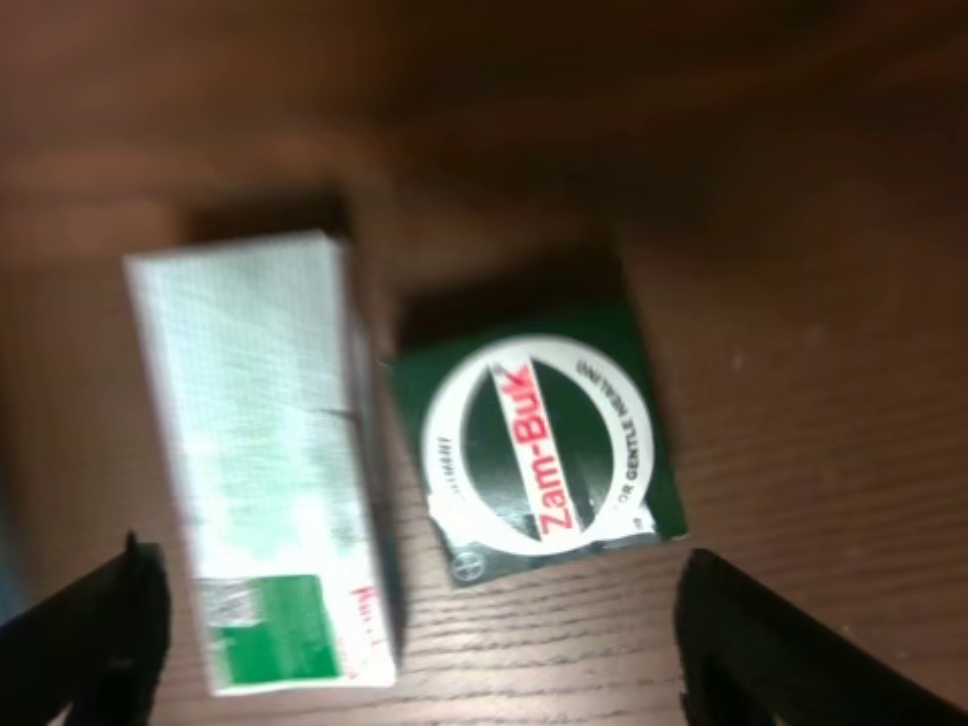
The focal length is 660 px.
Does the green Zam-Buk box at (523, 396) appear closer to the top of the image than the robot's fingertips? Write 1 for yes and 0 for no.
1
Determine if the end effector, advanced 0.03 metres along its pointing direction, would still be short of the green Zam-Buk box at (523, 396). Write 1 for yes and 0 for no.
1
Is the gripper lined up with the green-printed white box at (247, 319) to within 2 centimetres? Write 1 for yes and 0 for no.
0
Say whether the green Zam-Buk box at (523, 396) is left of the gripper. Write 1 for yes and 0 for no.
0
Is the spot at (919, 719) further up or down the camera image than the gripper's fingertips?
down
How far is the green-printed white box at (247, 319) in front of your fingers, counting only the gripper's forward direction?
about 0.078 metres
